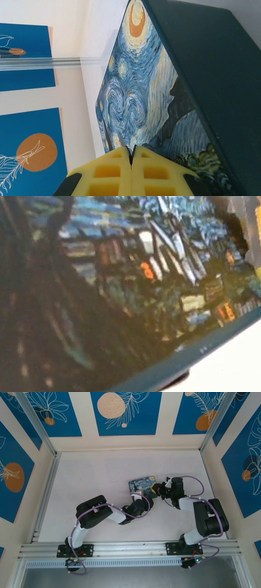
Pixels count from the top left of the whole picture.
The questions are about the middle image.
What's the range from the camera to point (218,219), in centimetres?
Somewhere near 9.1 centimetres.
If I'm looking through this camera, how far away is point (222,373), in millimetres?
Looks like 226 millimetres.
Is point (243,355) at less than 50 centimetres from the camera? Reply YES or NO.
YES
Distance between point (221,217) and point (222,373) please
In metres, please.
Roughly 0.153 metres in a straight line.
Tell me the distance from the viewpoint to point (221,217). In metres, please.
I'd estimate 0.091 metres.
